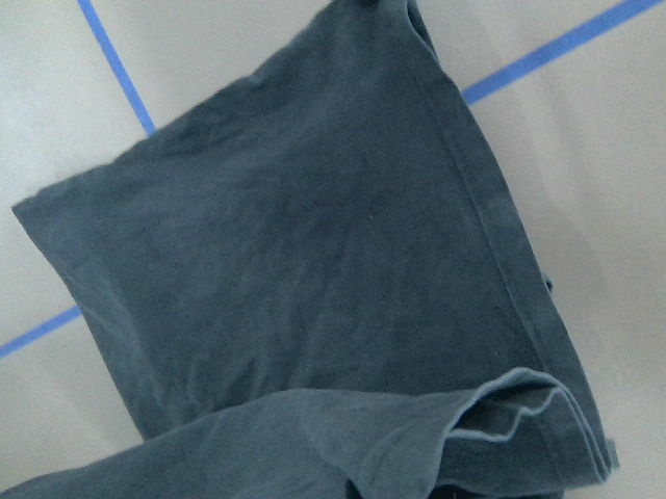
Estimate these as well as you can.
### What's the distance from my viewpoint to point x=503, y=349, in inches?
Looks like 11.7 inches.

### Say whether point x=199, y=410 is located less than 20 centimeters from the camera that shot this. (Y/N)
N

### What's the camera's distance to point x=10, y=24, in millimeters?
Maybe 372 millimeters.

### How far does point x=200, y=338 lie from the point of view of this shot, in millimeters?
The camera is 367 millimeters from point x=200, y=338.

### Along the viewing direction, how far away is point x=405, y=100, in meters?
0.292 meters.

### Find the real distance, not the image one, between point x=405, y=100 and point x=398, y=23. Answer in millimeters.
Close to 44 millimeters.

